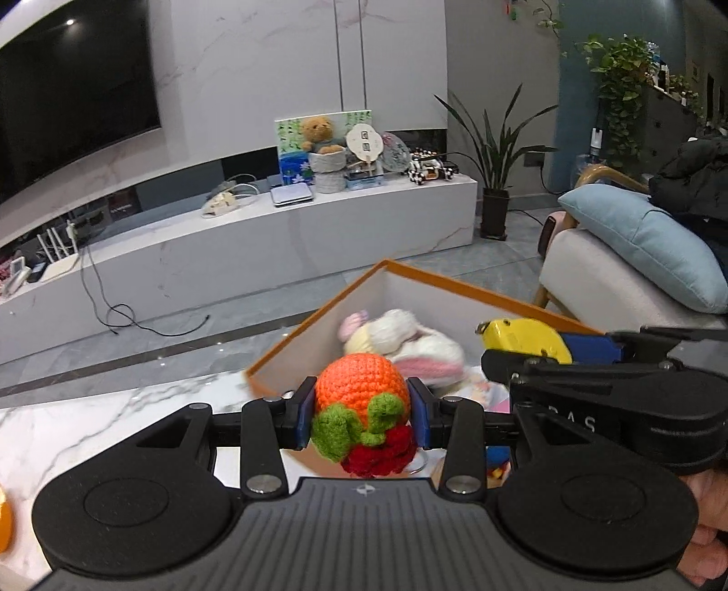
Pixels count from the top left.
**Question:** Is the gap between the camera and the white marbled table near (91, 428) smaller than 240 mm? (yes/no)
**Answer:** No.

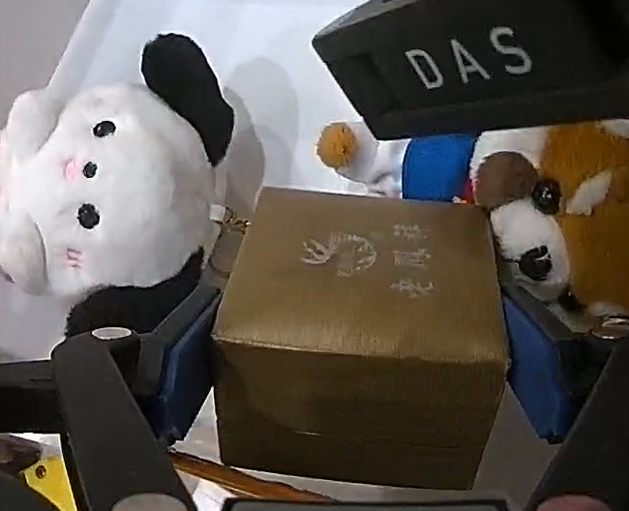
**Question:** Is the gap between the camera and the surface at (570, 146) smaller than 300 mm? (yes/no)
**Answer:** Yes.

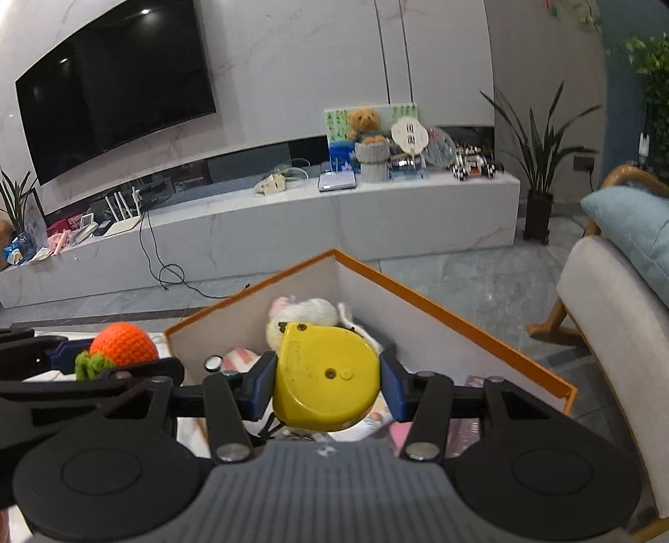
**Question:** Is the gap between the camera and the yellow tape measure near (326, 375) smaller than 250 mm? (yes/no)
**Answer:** Yes.

